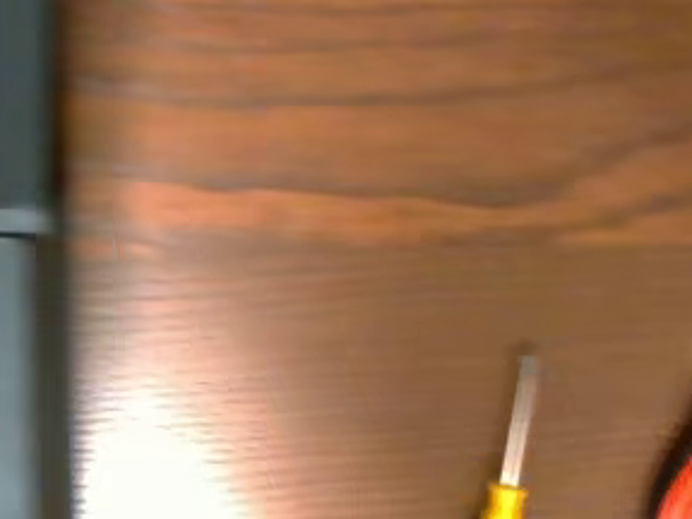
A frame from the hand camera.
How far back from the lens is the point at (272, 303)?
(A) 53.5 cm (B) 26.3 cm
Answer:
(B)
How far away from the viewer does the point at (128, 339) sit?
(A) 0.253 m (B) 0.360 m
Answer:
(A)
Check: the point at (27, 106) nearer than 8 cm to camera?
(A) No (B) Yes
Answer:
(A)
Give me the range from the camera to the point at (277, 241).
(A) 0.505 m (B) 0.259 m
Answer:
(B)
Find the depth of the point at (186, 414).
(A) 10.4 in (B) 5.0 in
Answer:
(A)
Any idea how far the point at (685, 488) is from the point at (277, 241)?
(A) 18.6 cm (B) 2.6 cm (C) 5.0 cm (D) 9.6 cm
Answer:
(A)
